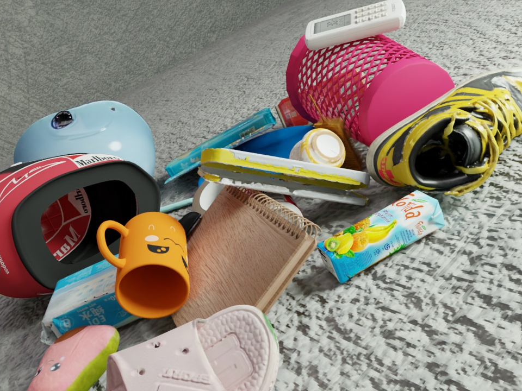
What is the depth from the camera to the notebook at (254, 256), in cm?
54.2
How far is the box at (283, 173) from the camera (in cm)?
59.3
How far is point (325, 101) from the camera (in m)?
0.90
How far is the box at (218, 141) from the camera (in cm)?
92.5
